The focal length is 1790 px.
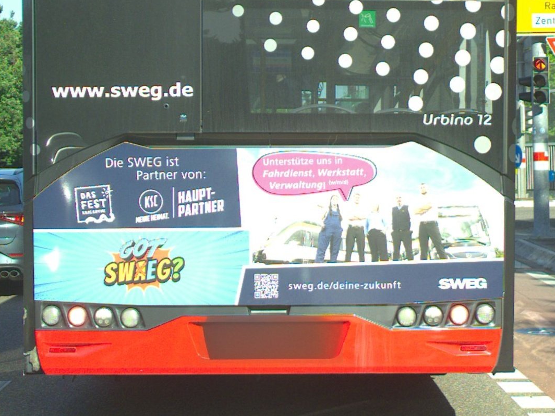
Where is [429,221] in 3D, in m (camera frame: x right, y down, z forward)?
(0.78, 0.07, 9.12)

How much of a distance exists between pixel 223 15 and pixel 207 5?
11 centimetres

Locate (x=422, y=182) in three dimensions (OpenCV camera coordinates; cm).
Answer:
(74, -13, 905)

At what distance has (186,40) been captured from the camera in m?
9.01

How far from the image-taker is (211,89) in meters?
9.06

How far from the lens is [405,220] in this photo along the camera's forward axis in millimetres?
9032

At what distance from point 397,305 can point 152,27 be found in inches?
73.5

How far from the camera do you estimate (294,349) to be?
9150 mm

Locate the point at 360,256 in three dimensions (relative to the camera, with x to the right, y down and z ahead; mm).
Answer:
(418, 242, 9052)

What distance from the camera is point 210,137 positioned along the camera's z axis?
29.7ft

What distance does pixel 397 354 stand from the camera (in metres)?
9.10

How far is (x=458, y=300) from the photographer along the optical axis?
908cm

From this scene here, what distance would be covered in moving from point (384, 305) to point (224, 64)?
4.77ft

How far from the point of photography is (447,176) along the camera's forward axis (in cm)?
906

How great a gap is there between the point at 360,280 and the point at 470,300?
575 mm

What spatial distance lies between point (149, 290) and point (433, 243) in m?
1.46

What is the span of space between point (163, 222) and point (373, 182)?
1.08 metres

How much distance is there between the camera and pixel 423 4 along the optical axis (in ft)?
29.7
